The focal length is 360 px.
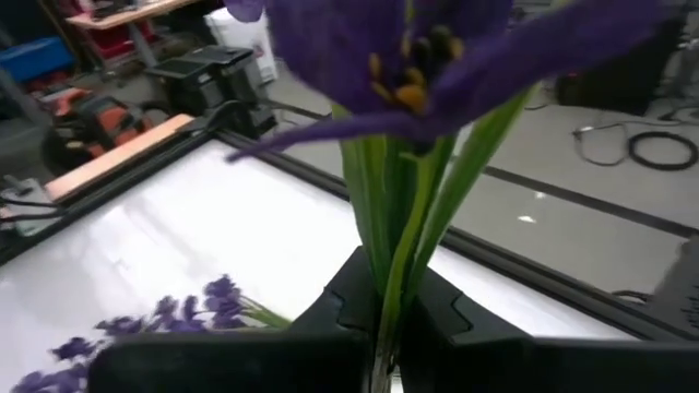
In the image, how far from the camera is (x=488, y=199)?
166.2 cm

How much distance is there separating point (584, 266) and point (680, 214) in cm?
51.9

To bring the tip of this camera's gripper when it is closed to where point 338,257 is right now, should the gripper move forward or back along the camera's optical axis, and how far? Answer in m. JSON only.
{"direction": "forward", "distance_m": 0.317}

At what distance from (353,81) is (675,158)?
223.8 centimetres

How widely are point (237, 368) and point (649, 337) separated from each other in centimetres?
38.8

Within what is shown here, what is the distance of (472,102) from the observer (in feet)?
0.190

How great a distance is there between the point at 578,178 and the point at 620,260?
485 millimetres

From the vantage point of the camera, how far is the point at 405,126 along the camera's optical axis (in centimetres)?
6.0

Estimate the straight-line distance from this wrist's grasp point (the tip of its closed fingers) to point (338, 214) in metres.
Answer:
0.373

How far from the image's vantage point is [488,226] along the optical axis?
1.539 metres

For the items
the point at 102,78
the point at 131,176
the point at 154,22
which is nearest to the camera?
the point at 131,176

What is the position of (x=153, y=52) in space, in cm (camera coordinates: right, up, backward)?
(-170.6, 125.3, -300.6)

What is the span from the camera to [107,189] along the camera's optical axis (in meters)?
0.598

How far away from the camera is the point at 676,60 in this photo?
1.796m

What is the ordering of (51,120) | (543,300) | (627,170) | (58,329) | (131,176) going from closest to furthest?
1. (543,300)
2. (58,329)
3. (131,176)
4. (627,170)
5. (51,120)

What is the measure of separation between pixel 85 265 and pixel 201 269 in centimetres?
18.2

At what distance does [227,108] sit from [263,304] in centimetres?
45.6

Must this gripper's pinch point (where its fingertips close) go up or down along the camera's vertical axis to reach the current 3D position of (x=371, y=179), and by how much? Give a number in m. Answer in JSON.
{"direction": "up", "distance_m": 0.022}

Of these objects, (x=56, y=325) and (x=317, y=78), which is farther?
(x=56, y=325)

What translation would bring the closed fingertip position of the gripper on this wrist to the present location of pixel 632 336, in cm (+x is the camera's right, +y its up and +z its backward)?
(23.6, -10.3, -19.6)

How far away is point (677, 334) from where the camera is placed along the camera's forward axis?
0.955ft

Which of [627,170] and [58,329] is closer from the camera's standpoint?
[58,329]

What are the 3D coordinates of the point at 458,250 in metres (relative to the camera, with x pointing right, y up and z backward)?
(0.121, -0.059, -0.400)

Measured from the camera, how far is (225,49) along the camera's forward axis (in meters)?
2.272

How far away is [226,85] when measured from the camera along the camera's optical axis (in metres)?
2.157

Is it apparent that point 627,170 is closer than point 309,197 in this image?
No

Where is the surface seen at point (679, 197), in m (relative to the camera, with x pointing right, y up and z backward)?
(1.415, 0.006, -1.501)
